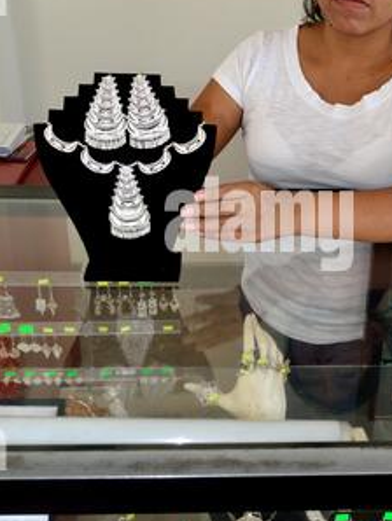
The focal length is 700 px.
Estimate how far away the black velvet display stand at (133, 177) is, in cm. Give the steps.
Edge pixels: (124, 73), (124, 282)
Actual size ≈ 28.1 cm
Size in the image = 282 - 73 = 209 px
Depth = focal length * actual size / size in the image = 700 * 28.1 / 209 = 94.1 cm
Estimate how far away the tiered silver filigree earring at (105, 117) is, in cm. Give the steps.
Edge pixels: (106, 75), (106, 150)
Actual size ≈ 9.9 cm
Size in the image = 150 - 75 = 75 px
Depth = focal length * actual size / size in the image = 700 * 9.9 / 75 = 92.4 cm
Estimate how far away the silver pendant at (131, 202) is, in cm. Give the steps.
Edge pixels: (125, 165), (131, 240)
Actual size ≈ 10.0 cm
Size in the image = sqrt((131 - 125)^2 + (240 - 165)^2) = 75 px
Depth = focal length * actual size / size in the image = 700 * 10.0 / 75 = 93.3 cm
